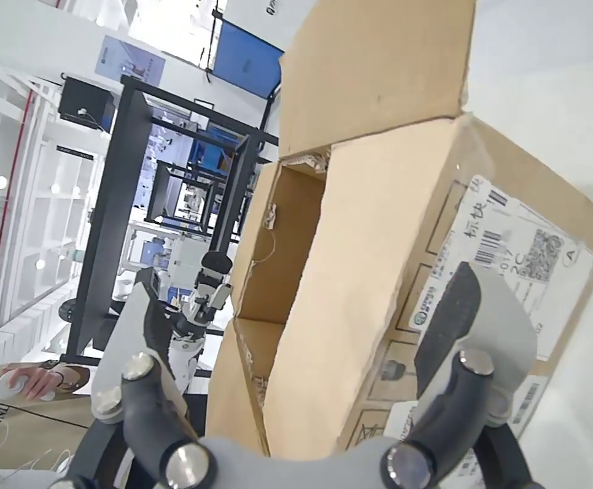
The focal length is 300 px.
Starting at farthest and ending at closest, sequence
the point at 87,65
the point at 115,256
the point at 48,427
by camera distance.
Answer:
the point at 87,65 → the point at 115,256 → the point at 48,427

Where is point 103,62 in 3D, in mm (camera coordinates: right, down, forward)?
(-2041, -1899, 3096)

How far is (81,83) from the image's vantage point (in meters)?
3.100

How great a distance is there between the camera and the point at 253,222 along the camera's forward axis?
17.92 inches

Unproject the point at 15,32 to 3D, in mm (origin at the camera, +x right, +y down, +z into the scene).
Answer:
(-2844, -2140, 2839)

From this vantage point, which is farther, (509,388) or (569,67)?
(569,67)

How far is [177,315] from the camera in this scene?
536 millimetres

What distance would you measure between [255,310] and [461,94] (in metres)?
0.386

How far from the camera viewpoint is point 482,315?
0.074 m

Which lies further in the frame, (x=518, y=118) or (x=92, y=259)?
(x=92, y=259)

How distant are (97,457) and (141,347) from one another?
1.07 inches

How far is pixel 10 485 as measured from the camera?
0.471 metres

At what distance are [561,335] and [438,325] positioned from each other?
16.7 centimetres

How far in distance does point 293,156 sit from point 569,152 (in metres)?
0.253

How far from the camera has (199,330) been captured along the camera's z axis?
528 mm

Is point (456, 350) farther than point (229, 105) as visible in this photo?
No

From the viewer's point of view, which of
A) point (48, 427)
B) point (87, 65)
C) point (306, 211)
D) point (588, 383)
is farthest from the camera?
point (87, 65)

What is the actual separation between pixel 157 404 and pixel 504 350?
0.285ft

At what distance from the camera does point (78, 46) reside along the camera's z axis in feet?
9.856

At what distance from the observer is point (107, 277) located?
0.947 m

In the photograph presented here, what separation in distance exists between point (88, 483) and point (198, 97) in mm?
3983

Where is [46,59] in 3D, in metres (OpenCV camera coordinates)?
(-2.584, -1.899, 2.990)

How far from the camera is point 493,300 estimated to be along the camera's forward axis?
0.251 feet
